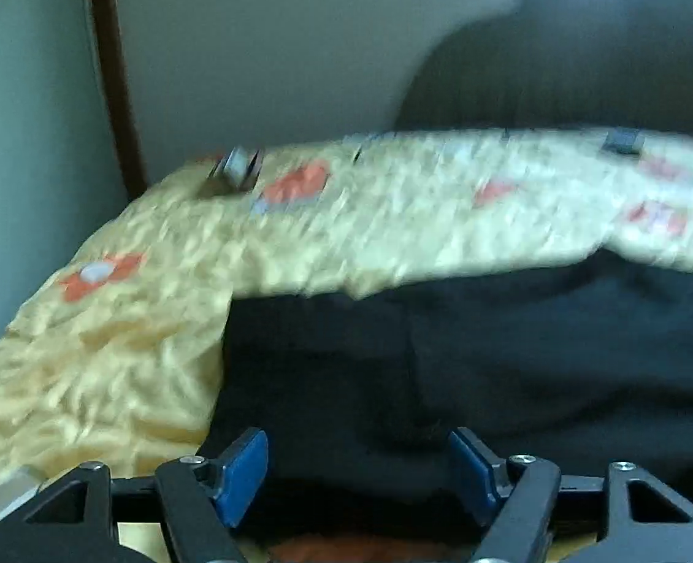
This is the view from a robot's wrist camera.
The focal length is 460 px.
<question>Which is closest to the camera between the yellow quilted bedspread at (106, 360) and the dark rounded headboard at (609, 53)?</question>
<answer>The yellow quilted bedspread.</answer>
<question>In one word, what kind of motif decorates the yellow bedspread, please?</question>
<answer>Flowers</answer>
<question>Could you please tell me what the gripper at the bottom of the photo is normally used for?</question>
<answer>It is normally used for grasping and holding objects.</answer>
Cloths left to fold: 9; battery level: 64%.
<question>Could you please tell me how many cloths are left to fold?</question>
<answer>9 cloths</answer>
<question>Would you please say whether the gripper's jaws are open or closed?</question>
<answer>They are open.</answer>
